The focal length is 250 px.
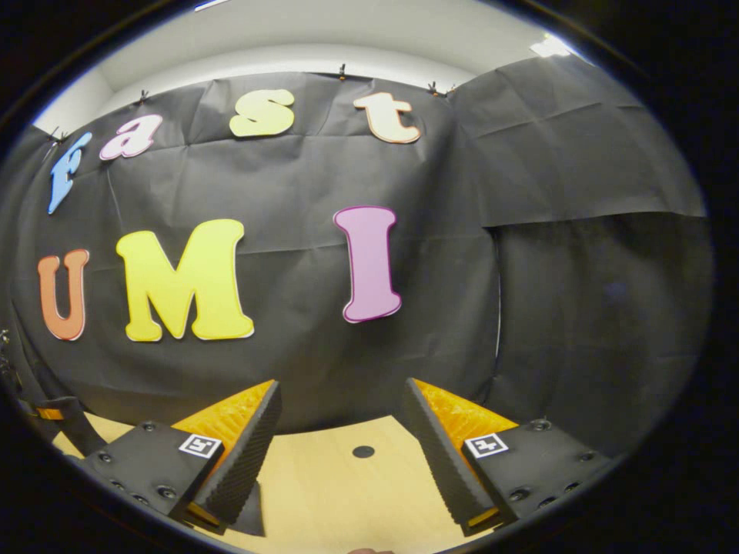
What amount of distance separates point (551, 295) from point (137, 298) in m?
1.144

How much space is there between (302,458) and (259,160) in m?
0.889

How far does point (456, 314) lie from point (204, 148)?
3.112ft

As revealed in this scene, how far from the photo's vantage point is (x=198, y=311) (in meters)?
0.472

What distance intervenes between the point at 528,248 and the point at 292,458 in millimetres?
938

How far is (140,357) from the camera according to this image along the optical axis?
15.20 inches

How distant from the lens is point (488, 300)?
2.485 feet

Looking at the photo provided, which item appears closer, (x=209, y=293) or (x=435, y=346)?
(x=209, y=293)

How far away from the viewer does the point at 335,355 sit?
587 millimetres

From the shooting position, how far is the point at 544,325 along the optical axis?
616 millimetres

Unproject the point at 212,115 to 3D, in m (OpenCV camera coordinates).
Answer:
(-0.484, -0.609, 0.507)

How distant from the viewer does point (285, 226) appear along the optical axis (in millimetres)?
576

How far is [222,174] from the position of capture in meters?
0.526

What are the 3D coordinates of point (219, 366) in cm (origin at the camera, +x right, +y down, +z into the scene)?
(-35.4, 24.5, 47.5)

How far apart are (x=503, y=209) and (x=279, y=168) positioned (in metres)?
0.701

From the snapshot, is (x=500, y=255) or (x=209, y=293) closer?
(x=209, y=293)

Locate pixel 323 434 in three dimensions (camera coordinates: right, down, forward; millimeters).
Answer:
(-110, 479, 528)

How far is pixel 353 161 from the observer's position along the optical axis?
0.666 meters

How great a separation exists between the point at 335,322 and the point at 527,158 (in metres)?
0.813

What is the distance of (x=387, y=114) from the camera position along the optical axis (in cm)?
71.4

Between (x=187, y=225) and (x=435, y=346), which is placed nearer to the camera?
(x=187, y=225)
